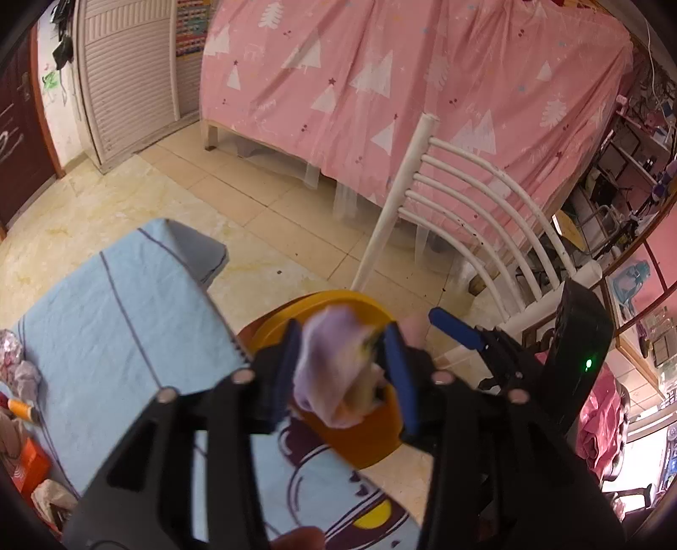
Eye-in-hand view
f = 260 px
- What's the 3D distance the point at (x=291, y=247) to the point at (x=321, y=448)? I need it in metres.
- I get 1.100 metres.
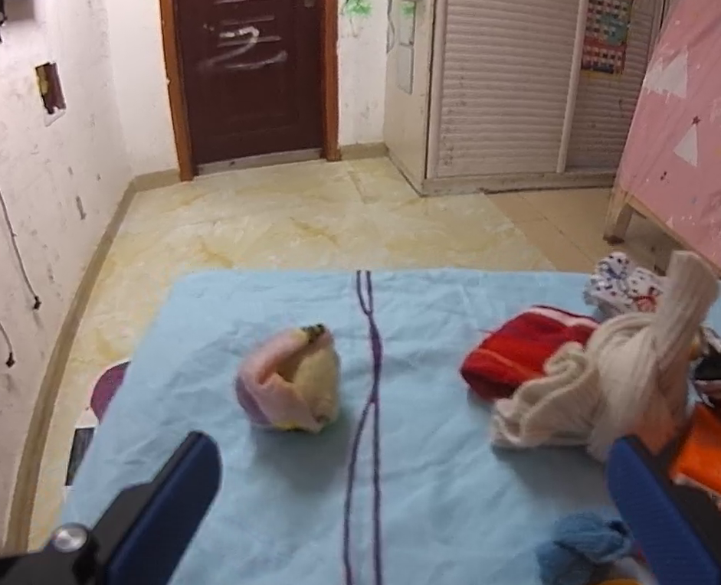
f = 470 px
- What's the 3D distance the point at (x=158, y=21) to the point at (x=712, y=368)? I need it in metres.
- I get 2.555 metres.
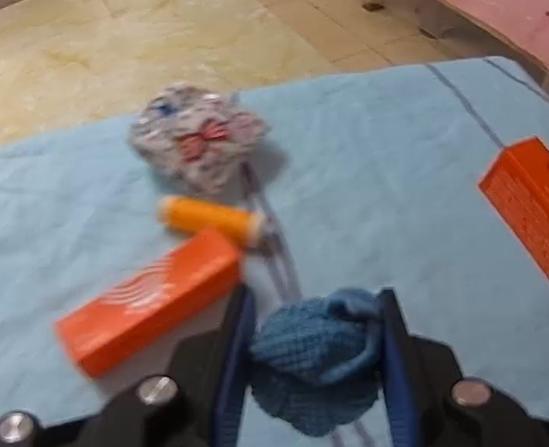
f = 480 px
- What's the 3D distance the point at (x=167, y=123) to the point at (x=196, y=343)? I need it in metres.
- I get 0.192 metres.
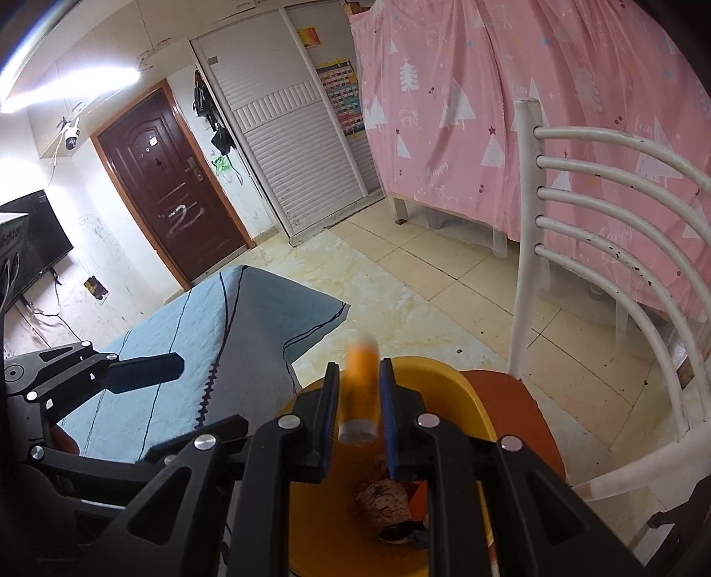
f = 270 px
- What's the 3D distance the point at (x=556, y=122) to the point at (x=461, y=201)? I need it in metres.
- I get 0.635 metres.
